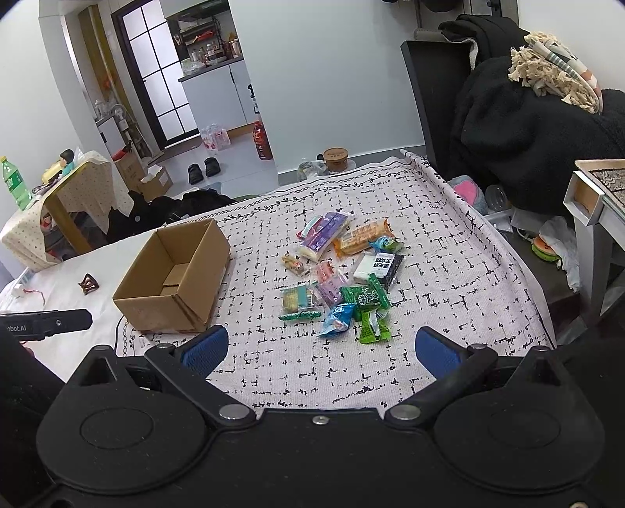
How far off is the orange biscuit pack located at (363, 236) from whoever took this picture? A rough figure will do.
49 cm
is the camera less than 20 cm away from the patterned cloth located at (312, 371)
No
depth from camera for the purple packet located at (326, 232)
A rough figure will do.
52 cm
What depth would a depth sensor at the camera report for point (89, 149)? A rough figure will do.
133 cm
